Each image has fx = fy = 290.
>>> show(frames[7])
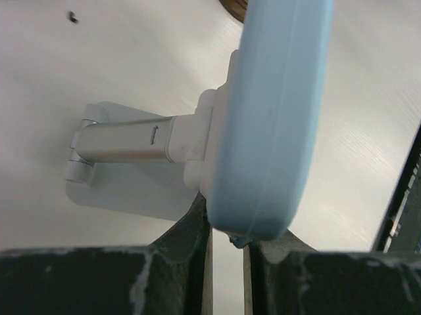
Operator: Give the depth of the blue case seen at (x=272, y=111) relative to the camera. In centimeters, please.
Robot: 6.8cm
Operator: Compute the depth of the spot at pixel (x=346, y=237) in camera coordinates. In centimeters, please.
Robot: 29.3cm
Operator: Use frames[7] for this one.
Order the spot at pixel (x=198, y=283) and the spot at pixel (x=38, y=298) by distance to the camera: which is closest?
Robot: the spot at pixel (x=38, y=298)
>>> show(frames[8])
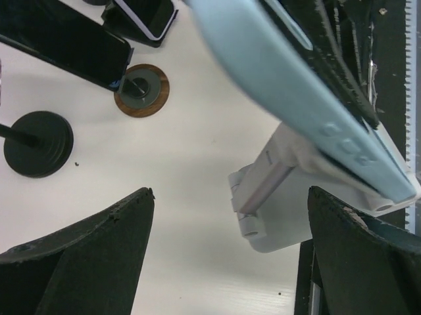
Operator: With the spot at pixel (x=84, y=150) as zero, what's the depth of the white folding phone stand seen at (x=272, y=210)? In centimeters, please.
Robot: -30.3cm
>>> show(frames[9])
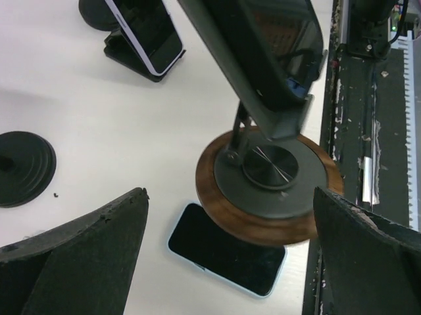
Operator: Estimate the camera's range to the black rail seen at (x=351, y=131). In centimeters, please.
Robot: 42.6cm
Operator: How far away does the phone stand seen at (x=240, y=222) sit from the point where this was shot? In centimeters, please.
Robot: 15.2cm
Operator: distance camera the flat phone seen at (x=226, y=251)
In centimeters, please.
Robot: 36.8cm
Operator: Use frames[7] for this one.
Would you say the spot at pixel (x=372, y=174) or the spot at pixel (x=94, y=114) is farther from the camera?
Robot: the spot at pixel (x=372, y=174)
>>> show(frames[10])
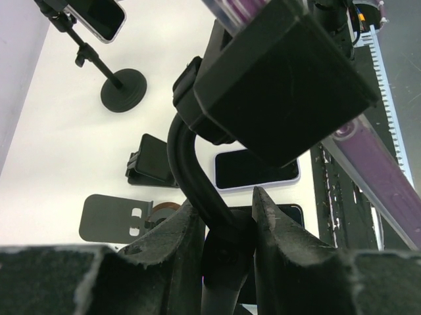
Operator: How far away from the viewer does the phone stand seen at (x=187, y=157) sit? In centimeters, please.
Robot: 9.8cm
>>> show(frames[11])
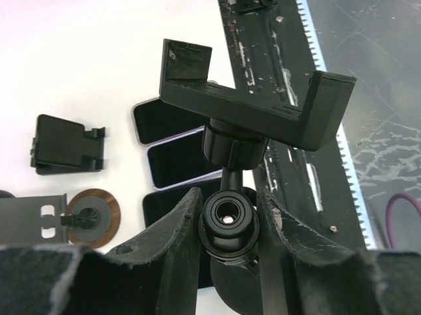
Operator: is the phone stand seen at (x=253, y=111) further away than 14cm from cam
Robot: no
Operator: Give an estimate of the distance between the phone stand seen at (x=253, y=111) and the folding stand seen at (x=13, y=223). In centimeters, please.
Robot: 38.0cm
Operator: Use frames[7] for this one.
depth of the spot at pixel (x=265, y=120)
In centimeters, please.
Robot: 6.8cm
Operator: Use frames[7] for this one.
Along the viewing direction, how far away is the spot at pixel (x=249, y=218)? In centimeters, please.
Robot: 7.0cm
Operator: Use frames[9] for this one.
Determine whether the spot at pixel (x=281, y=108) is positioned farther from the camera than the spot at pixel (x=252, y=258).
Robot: no
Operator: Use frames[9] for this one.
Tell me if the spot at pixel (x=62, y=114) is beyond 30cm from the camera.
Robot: yes
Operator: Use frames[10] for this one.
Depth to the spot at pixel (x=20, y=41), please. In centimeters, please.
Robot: 80.1cm
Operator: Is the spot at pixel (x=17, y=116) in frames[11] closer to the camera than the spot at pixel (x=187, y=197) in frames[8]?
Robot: no
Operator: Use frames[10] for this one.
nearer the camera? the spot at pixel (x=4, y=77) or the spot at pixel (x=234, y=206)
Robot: the spot at pixel (x=234, y=206)
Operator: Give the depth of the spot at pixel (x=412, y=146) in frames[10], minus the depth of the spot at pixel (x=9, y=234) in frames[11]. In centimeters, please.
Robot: 7.3cm
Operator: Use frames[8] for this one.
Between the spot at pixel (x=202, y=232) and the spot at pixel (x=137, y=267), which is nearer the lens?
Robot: the spot at pixel (x=137, y=267)
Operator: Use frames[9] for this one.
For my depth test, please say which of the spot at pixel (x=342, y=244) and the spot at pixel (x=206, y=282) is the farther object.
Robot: the spot at pixel (x=206, y=282)
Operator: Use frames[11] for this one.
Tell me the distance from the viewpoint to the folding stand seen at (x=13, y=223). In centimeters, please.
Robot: 36.2cm
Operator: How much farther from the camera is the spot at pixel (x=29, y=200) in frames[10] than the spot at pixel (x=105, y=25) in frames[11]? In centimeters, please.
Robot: 10.6cm
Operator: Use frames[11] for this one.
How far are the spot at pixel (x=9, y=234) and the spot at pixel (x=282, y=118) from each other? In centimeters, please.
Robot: 38.8cm
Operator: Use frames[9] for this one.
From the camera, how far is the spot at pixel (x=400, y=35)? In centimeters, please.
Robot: 48.4cm
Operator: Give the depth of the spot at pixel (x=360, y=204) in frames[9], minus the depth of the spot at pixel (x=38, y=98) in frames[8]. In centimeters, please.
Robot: -12.4cm
